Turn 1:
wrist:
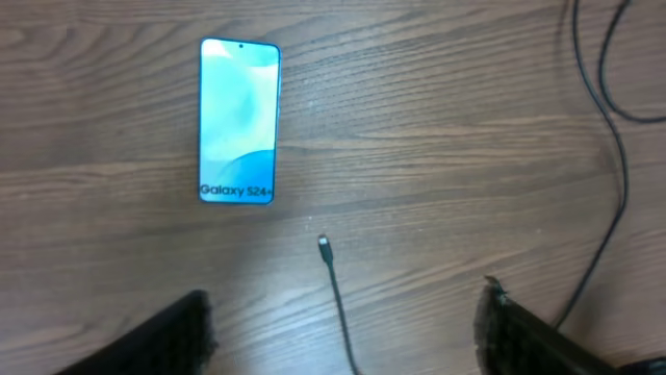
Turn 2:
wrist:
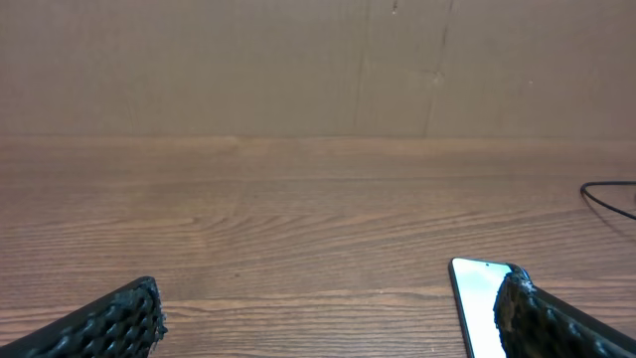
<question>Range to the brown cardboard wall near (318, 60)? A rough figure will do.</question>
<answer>Its depth is about 559 mm.</answer>
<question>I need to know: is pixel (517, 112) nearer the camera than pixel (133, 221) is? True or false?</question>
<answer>False.</answer>
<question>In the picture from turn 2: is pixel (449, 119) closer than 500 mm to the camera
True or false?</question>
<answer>False.</answer>
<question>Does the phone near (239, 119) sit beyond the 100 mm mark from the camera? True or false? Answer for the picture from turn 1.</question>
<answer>True.</answer>
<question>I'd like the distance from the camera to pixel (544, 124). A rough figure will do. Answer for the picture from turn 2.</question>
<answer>It's roughly 661 mm from the lens.</answer>
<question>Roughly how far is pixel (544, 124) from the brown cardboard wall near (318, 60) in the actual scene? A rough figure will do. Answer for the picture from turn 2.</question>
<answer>Close to 486 mm.</answer>
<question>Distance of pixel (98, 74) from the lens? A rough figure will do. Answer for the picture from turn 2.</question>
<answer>Roughly 533 mm from the viewpoint.</answer>
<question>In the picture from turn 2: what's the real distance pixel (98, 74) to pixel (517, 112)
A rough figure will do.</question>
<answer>Best guess: 773 mm.</answer>
